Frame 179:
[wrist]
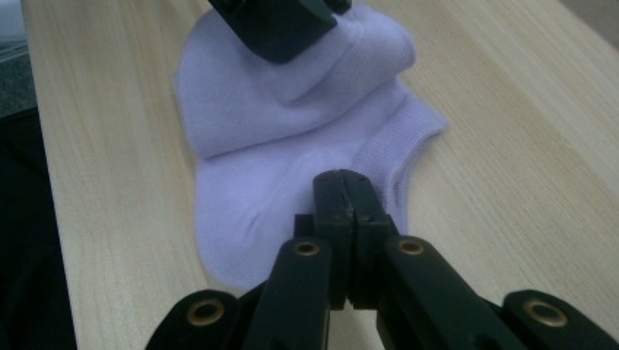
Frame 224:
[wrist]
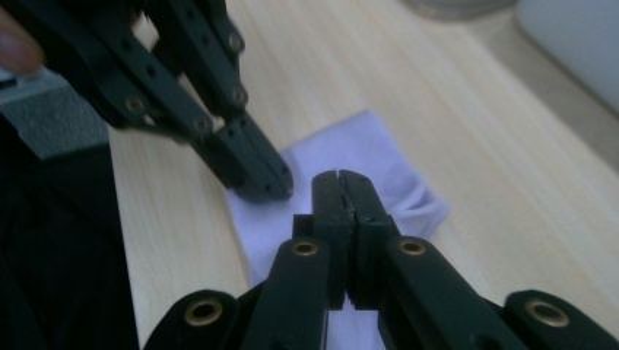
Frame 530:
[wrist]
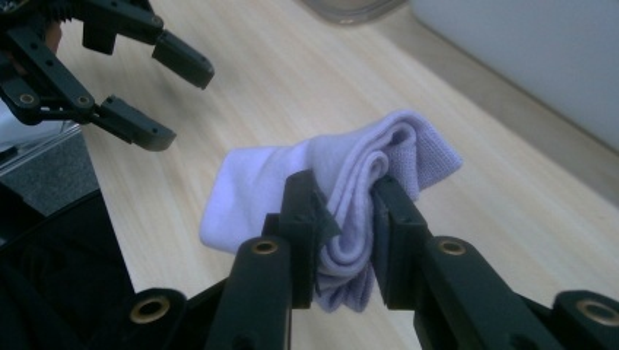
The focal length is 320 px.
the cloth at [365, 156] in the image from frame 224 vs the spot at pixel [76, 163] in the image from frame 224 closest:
the cloth at [365, 156] in the image from frame 224
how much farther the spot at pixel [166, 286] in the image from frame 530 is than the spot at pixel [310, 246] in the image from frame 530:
0.11 m
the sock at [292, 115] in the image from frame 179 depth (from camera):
0.11 m
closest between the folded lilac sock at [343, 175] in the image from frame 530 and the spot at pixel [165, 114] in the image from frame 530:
the folded lilac sock at [343, 175] in the image from frame 530
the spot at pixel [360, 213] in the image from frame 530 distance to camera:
0.09 m
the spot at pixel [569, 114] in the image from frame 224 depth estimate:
0.18 m
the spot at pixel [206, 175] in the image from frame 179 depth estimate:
0.11 m
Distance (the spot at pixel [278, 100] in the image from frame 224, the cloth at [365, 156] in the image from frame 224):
0.06 m
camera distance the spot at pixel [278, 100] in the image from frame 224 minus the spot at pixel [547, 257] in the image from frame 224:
0.04 m
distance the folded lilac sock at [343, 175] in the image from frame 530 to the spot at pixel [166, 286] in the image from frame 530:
0.15 m
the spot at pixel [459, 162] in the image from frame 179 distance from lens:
0.12 m
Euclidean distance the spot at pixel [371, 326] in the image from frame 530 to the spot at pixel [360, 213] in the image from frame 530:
0.10 m
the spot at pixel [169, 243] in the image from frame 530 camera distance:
0.19 m
